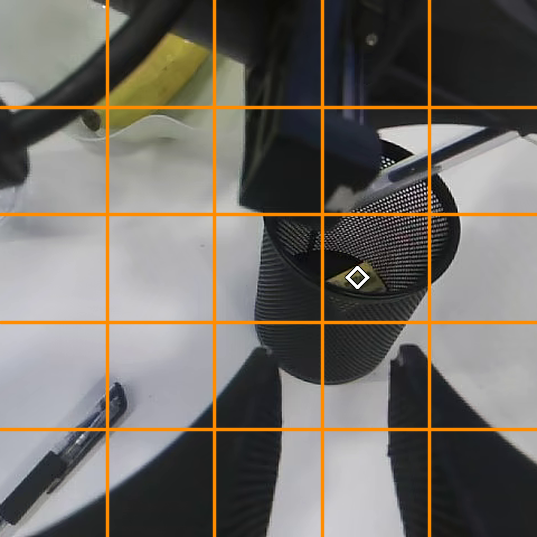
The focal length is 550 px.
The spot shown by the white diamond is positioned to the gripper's right.
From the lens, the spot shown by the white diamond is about thirty-one centimetres away.
